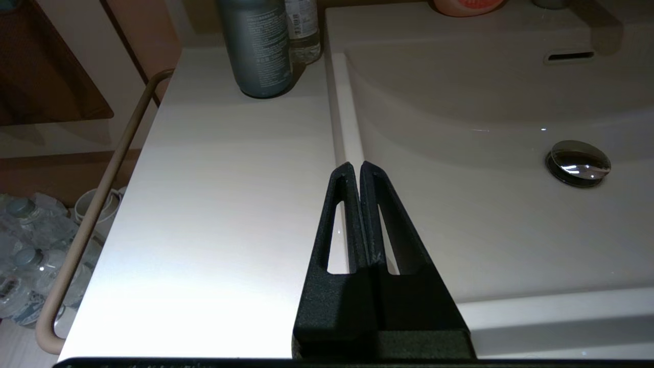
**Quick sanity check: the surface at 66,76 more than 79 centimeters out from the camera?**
no

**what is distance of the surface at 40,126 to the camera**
63.8 centimeters

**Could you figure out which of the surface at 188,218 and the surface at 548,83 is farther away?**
the surface at 548,83

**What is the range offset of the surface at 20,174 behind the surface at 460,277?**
44.6 centimeters

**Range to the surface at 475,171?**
41.4 centimeters

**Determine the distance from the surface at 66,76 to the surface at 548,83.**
72.6 centimeters

